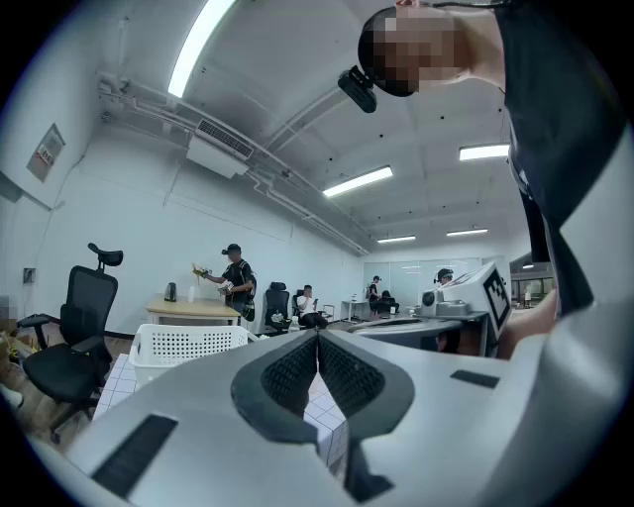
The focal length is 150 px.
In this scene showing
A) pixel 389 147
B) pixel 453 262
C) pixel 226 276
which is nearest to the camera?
pixel 226 276

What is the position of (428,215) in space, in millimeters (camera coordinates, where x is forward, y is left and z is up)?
(4099, -3602, 1261)

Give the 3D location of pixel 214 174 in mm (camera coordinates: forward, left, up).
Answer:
(2331, 1943, 1520)

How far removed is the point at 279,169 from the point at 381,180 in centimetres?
235.9

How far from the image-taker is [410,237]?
422.0 cm

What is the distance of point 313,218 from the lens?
3763 millimetres

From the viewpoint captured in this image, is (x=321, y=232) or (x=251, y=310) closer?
(x=251, y=310)

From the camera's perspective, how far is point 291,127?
2.04 m

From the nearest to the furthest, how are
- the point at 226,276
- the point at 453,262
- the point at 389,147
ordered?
1. the point at 226,276
2. the point at 389,147
3. the point at 453,262

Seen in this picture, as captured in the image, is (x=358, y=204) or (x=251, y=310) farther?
(x=358, y=204)

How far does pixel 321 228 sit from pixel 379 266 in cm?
308.9

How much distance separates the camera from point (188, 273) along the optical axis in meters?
1.98

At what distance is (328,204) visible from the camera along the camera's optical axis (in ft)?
13.75

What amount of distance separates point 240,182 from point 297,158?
1297 mm

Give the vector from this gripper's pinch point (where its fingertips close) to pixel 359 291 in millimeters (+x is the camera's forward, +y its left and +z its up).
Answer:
(5597, -1670, -1424)

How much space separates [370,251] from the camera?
6.09 metres

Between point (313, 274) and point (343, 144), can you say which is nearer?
point (343, 144)

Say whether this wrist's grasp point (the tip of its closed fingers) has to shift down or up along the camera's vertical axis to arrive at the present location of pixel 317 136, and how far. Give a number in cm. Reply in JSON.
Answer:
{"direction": "up", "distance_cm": 217.8}

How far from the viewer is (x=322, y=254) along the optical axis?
448.9 centimetres

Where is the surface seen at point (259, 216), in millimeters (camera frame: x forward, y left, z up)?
(3043, 1234, 817)

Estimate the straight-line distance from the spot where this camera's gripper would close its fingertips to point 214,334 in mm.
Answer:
587

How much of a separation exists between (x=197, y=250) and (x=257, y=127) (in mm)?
2257

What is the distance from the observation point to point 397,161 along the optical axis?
260.2 centimetres

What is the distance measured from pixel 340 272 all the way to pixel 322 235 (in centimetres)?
147.5

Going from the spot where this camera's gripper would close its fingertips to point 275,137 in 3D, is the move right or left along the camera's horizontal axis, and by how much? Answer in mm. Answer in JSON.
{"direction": "left", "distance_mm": 649}

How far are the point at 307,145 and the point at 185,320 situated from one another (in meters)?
3.78

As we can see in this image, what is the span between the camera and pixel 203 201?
2.19 metres
